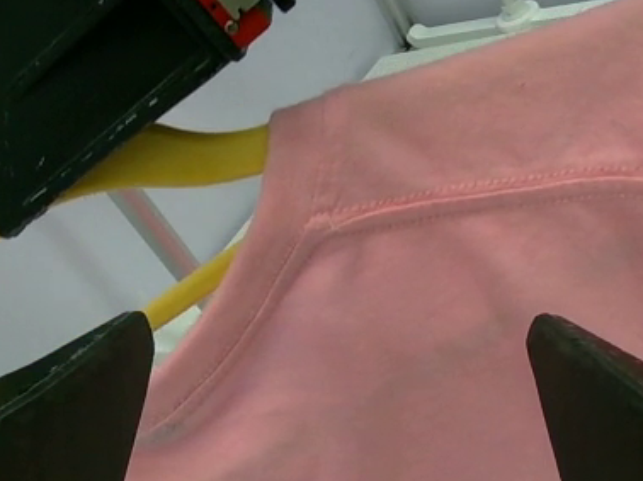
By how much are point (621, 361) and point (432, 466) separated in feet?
0.388

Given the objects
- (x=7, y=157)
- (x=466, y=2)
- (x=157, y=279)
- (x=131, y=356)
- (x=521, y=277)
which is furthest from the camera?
(x=466, y=2)

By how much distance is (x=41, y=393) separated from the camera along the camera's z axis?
9.9 centimetres

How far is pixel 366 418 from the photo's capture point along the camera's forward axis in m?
0.209

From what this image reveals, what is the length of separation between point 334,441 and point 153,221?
34.1cm

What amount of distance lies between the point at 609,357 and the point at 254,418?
126 mm

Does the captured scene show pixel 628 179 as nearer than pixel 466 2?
Yes

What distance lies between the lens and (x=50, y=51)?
0.148m

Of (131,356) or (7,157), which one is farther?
(7,157)

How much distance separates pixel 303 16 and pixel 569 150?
76.9cm

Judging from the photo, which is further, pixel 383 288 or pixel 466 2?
pixel 466 2

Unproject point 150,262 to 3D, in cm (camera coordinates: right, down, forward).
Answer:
(-19.1, 2.5, 75.2)

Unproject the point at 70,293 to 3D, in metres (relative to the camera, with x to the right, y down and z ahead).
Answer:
(-0.257, 0.054, 0.692)

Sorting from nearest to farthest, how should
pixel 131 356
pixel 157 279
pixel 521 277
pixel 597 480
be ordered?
pixel 597 480, pixel 131 356, pixel 521 277, pixel 157 279

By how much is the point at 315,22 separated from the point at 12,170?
791 millimetres

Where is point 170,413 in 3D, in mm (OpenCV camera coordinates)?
(-46, 54, 206)

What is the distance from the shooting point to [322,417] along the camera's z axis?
0.684 feet

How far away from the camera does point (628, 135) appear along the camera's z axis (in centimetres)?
17.0

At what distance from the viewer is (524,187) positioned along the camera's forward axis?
17.7 cm

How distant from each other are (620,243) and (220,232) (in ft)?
2.188

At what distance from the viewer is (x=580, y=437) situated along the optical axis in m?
0.118

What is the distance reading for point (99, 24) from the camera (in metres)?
0.146

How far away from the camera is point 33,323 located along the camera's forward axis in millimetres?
668
